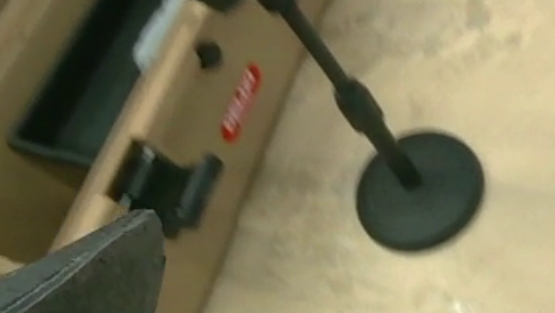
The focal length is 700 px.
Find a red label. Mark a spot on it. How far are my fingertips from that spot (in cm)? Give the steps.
Where the fingertips would meet: pixel (361, 262), depth ≈ 14.8 cm
Red label: pixel (251, 80), depth ≈ 63.7 cm
Ahead = object depth − fingertip depth = 63.7 − 14.8 = 48.9 cm
Right of the fingertips ≈ -10.7 cm
Down from the fingertips ≈ -8.0 cm
Total distance = √(ahead² + right² + down²) = √(48.9² + (-10.7)² + (-8.0)²) = 50.7 cm
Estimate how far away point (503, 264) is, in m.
0.52
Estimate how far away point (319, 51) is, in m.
0.43
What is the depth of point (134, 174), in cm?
49.2
